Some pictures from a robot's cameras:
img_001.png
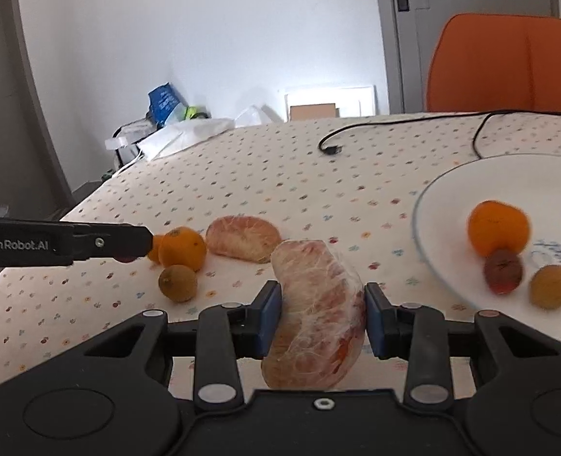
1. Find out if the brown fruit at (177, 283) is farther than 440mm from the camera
No
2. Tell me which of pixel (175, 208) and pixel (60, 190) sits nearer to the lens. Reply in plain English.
It looks like pixel (175, 208) is nearer.
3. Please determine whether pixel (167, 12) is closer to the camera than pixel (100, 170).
Yes
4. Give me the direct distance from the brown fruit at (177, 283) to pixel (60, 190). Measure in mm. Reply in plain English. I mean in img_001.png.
2826mm or so.
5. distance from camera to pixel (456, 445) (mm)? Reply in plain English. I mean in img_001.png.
43mm from the camera.
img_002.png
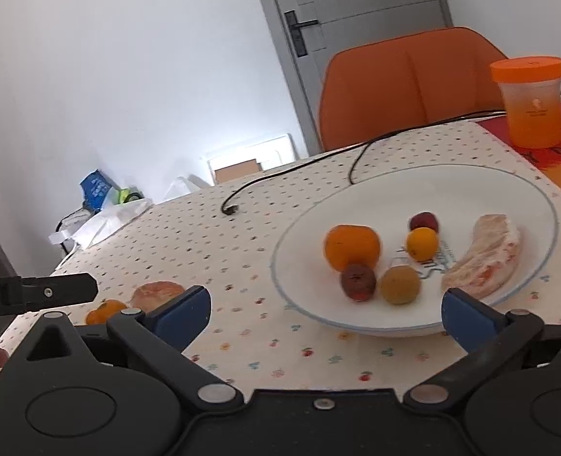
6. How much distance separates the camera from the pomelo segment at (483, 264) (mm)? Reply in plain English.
197mm or so.
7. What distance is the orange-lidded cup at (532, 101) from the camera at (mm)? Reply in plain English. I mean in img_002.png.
It's 332mm away.
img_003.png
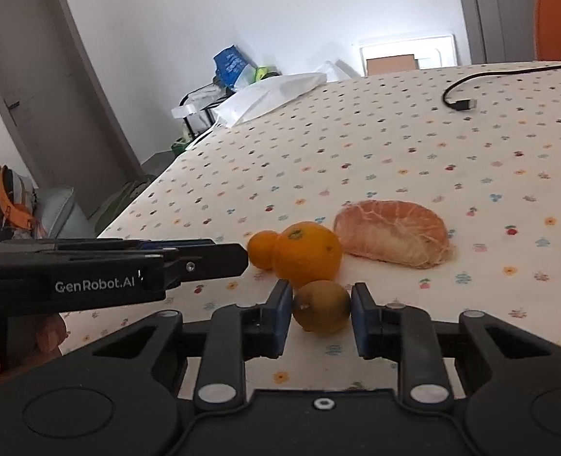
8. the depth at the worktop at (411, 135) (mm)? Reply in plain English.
That's 301mm.
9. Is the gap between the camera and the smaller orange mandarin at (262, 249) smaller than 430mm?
Yes
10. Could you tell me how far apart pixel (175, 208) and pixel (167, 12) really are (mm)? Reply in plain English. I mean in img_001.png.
Roughly 1873mm.
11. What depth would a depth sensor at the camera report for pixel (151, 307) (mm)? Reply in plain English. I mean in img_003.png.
The camera is 243mm from pixel (151, 307).
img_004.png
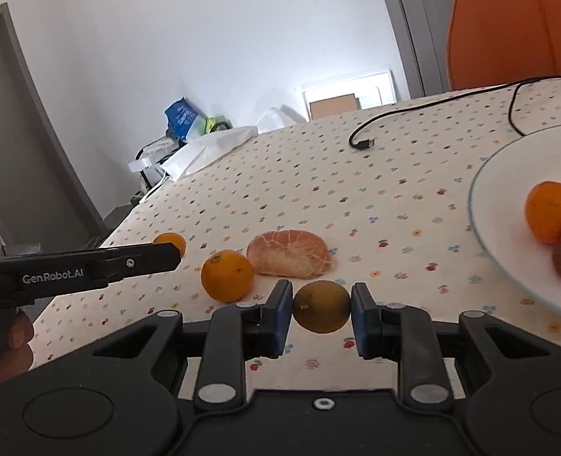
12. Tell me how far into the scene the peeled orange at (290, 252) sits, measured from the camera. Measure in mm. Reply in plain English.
Looks like 264mm.
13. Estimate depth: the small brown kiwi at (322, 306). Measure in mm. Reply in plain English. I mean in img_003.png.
Depth: 130mm.
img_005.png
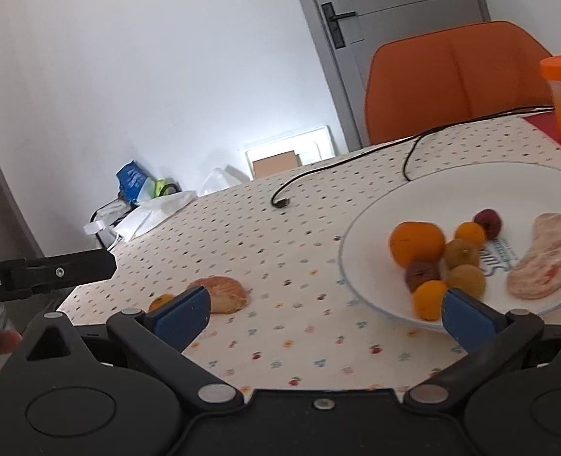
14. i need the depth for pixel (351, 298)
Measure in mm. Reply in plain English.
That's 279mm.
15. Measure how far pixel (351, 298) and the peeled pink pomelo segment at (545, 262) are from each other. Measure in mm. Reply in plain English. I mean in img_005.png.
roughly 149mm
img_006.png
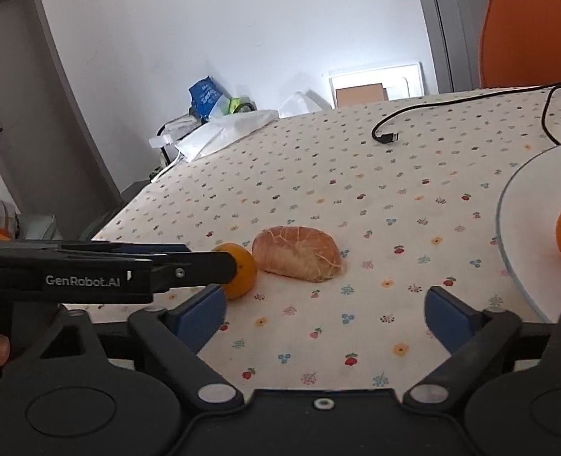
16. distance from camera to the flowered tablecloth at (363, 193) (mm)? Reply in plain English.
About 305mm.
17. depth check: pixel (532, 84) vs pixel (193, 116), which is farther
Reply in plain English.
Probably pixel (193, 116).
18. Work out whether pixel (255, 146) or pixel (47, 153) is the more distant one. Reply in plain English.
Farther: pixel (47, 153)
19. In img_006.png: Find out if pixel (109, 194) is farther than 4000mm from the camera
No
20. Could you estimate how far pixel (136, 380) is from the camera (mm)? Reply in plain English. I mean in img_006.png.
About 61mm.
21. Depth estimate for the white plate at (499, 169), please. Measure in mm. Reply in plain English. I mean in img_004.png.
Somewhere near 212mm.
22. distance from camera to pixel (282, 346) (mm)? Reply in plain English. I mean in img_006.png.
201mm, roughly.
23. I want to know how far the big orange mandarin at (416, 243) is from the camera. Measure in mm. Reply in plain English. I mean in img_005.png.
245mm from the camera.
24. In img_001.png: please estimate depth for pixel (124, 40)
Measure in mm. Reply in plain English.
Pixel (124, 40) sits about 1900mm away.
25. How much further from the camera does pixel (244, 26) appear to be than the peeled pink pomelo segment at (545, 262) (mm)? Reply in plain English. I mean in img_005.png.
1432mm.
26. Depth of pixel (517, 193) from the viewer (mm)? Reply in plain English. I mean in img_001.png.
Estimated at 244mm.
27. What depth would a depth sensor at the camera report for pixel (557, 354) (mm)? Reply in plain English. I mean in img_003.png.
About 56mm from the camera.
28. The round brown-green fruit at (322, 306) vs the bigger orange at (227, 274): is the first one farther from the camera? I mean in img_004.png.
No
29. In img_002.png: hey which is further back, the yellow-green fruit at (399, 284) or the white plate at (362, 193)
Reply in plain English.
The white plate.
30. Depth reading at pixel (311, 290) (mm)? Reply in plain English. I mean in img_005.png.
307mm, roughly.
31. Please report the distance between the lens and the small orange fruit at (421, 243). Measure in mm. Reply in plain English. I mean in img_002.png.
The depth is 248mm.
